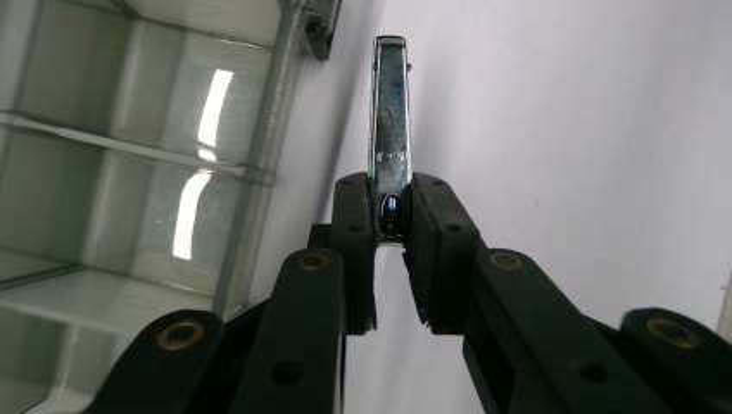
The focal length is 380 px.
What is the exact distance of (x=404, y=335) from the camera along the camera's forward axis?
0.467ft

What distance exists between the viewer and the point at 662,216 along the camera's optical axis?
0.469 feet

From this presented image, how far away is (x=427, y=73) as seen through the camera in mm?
140

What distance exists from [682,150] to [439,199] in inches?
4.73

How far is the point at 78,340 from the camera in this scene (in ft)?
0.46

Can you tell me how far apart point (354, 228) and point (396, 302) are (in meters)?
0.07

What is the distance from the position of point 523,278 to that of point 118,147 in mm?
134

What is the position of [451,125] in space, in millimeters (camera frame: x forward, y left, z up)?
(140, -32, 31)

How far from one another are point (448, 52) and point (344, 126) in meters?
0.05

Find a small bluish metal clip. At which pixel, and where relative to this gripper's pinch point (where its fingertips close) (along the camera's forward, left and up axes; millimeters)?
(391,111), offset (-23, 4, 25)

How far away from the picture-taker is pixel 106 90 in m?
0.13

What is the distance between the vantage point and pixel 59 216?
0.403 feet

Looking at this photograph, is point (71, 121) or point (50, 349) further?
point (50, 349)

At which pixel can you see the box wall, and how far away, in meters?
(259, 173), 0.139 meters

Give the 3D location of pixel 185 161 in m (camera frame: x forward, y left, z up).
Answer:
(0.138, 0.067, 0.017)

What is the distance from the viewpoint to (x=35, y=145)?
10.7 centimetres

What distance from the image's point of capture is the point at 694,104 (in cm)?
14.2

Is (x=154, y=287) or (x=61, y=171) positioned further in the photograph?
(x=154, y=287)
